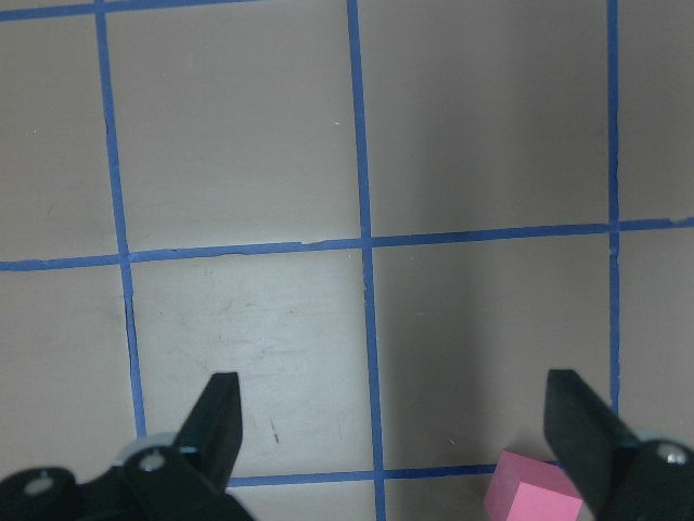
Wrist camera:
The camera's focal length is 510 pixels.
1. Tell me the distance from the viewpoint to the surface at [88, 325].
~50.5 centimetres
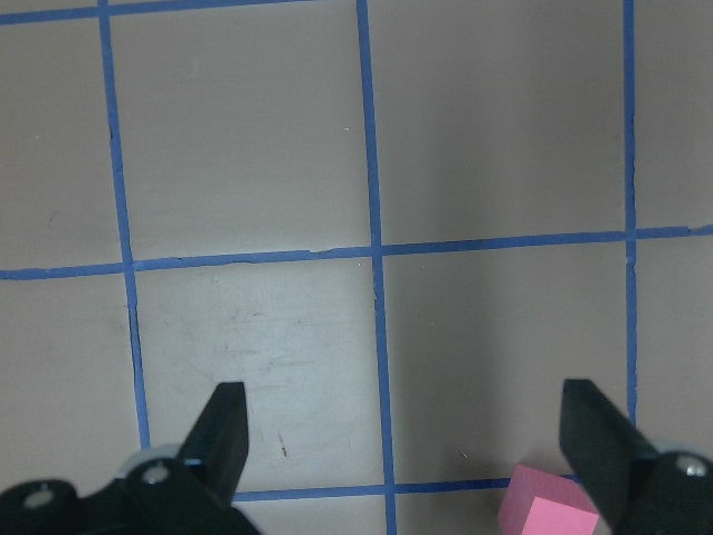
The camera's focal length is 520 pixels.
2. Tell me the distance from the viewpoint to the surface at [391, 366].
~50.7 centimetres
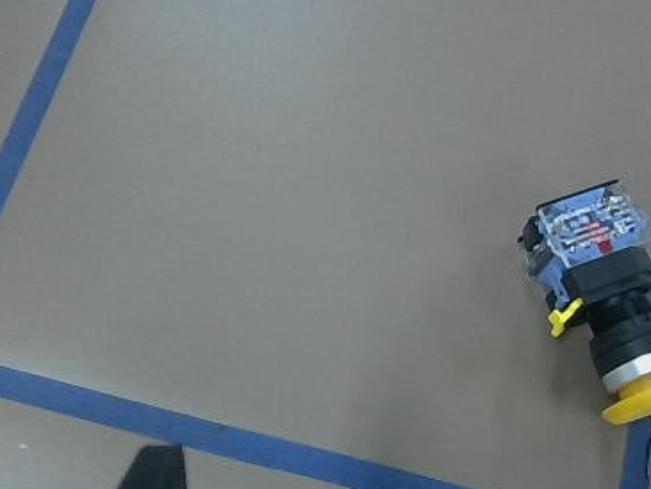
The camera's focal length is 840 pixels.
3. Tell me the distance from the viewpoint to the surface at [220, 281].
~29.4 centimetres
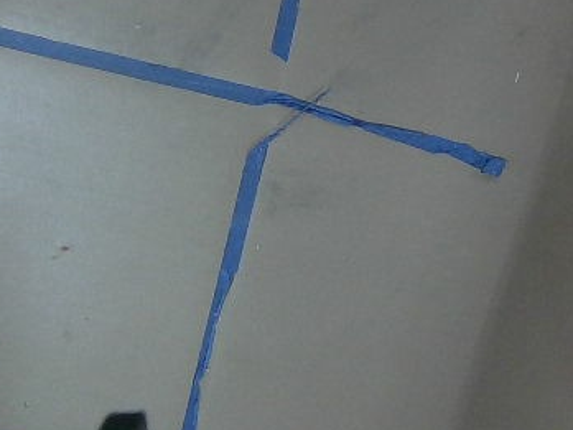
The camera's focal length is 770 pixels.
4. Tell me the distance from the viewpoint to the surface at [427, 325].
~44.8 centimetres
